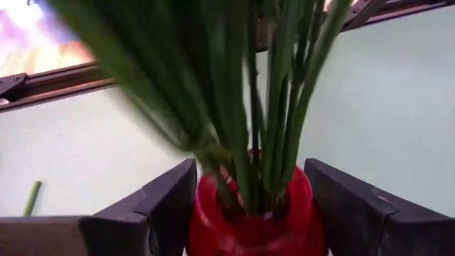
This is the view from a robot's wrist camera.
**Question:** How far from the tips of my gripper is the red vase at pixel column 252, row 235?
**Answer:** 37 millimetres

